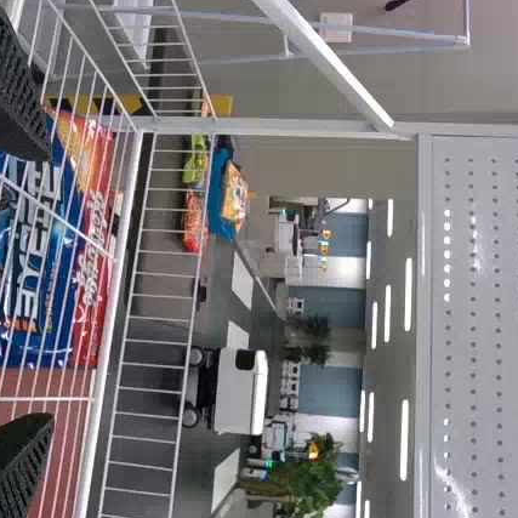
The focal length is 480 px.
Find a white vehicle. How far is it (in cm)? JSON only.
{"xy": [228, 391], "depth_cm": 403.7}
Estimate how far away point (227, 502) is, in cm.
613.0
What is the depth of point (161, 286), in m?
1.268
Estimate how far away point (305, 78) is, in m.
1.718
